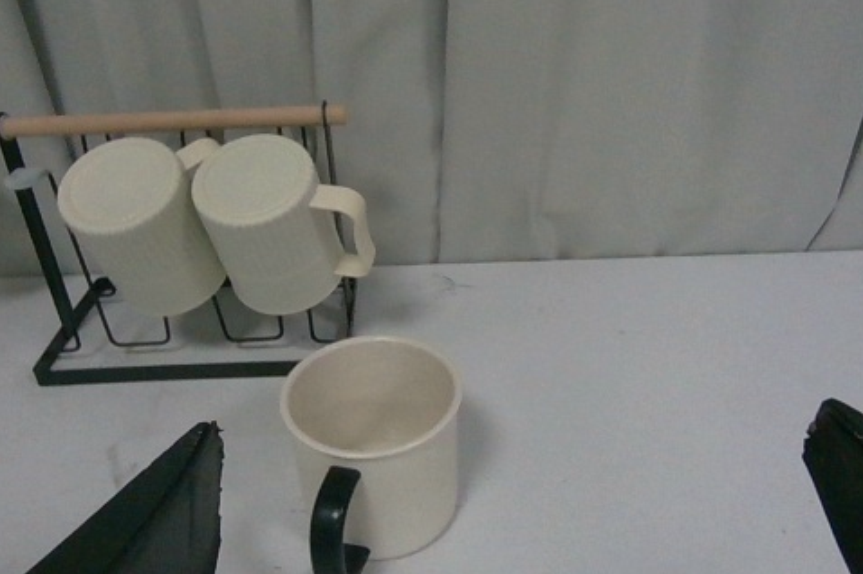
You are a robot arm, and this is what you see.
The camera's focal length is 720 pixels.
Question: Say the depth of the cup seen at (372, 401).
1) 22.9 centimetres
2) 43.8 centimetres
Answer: 2

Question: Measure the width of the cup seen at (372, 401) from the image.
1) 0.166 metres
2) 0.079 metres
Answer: 2

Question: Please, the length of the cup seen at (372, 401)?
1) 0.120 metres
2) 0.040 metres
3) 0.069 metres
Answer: 1

